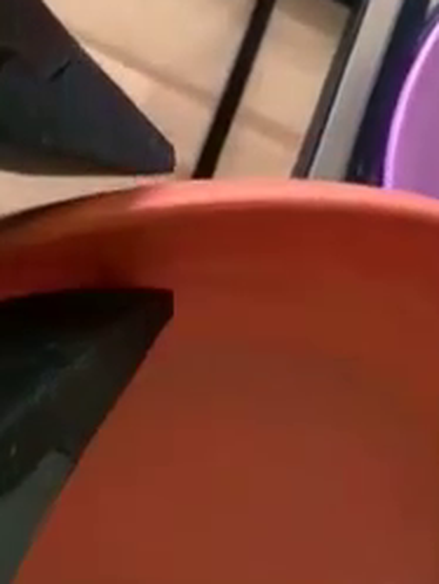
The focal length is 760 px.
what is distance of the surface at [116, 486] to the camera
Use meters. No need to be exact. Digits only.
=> 0.15
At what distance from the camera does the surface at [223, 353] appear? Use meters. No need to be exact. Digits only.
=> 0.14
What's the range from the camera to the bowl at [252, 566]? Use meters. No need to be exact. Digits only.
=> 0.17
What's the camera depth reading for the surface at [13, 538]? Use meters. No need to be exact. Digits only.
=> 0.07
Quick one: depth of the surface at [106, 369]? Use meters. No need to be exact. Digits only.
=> 0.08
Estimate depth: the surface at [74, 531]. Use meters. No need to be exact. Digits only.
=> 0.16
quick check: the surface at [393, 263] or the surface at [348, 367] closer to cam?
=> surface at [393, 263]
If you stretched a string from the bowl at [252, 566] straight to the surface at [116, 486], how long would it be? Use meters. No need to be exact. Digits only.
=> 0.04
